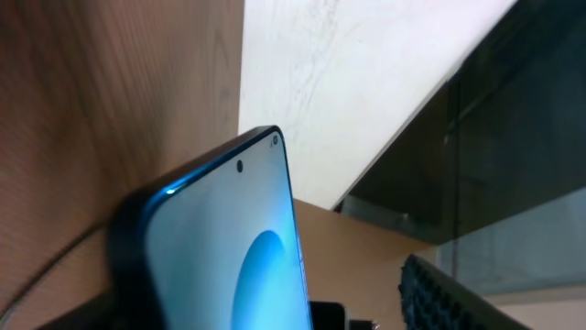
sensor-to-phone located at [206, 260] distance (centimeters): 6.3
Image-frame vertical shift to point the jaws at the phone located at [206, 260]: up
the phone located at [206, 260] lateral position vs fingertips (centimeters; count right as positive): -1.8
